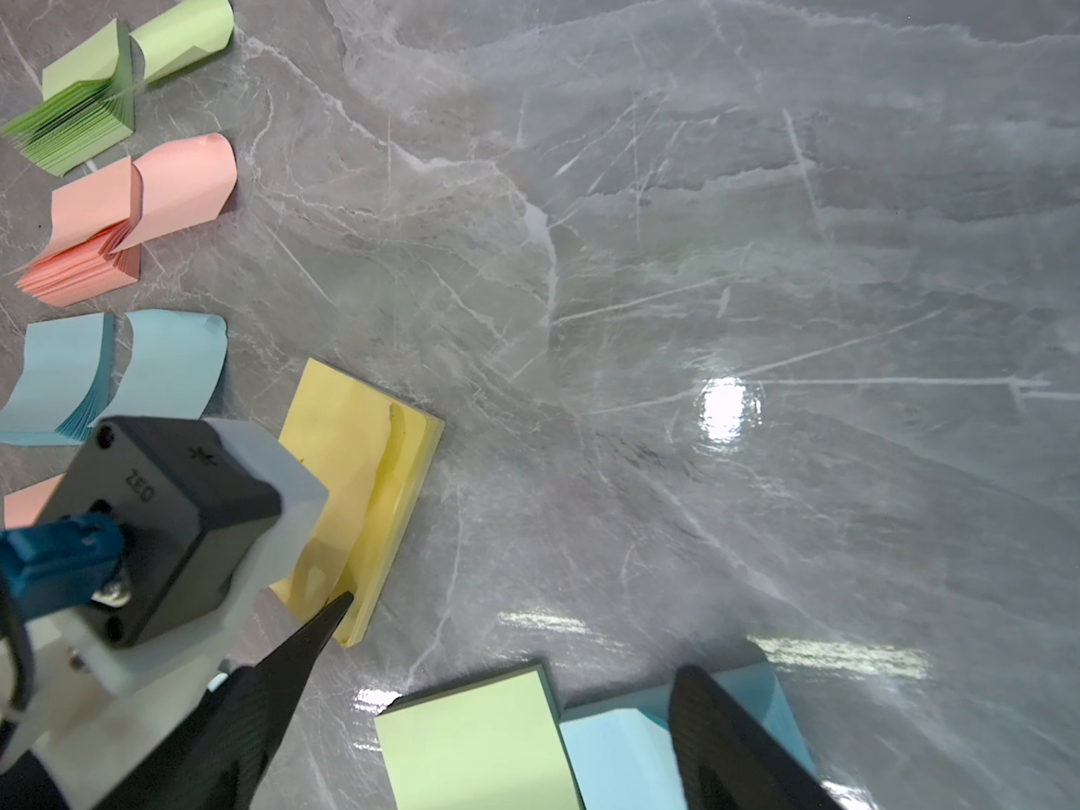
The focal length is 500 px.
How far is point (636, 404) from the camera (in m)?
0.198
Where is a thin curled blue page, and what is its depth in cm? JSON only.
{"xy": [59, 391], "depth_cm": 30.9}
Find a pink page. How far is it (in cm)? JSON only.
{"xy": [188, 169], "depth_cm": 29.7}
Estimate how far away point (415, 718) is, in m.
0.210
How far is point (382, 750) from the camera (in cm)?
22.3
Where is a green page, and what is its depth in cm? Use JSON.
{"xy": [476, 757], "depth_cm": 20.0}
